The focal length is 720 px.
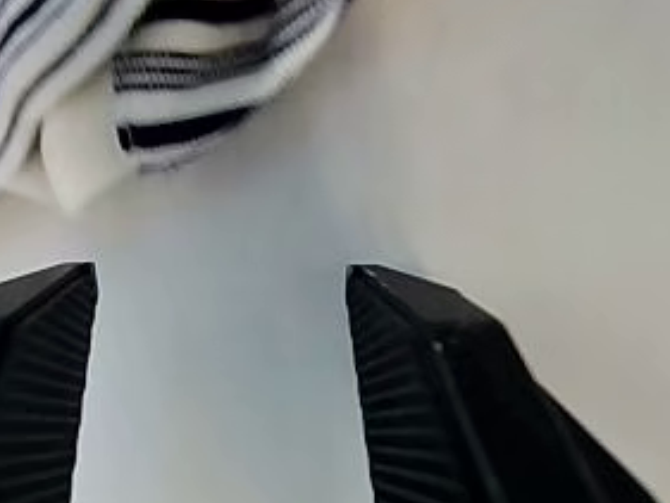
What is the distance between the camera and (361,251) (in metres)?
0.101

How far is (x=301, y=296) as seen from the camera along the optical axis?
104 millimetres

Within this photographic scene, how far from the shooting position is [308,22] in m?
0.097

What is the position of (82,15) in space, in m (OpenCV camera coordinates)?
(-0.037, -0.035, 0.103)

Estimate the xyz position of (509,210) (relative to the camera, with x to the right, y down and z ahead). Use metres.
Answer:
(0.022, -0.005, 0.095)

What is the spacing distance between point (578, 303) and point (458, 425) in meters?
0.034

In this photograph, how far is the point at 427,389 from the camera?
0.068 m

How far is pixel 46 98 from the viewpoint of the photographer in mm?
110

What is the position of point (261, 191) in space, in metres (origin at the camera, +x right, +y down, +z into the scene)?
(-0.011, -0.009, 0.105)

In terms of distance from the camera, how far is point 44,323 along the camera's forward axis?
2.92 inches

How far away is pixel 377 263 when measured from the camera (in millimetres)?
100

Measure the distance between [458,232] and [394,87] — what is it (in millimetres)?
21

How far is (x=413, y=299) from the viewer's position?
82mm

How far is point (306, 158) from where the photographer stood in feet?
0.337
